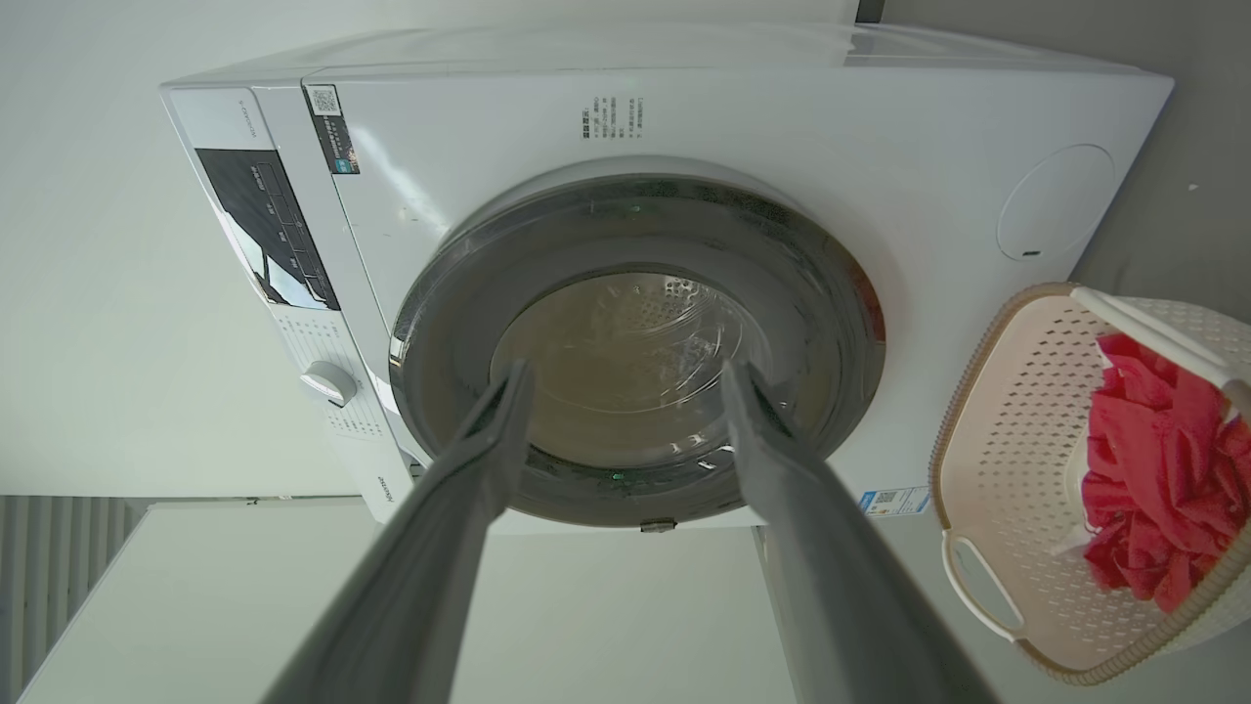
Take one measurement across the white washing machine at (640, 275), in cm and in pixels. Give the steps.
Actual size ≈ 80.6 cm
Edge pixels: (255, 288), (1075, 261)
Apparent size = √((1075 - 255)² + (288 - 261)²) = 820 px
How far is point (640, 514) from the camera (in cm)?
64.6
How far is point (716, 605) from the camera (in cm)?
134.2
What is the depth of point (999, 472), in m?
0.523
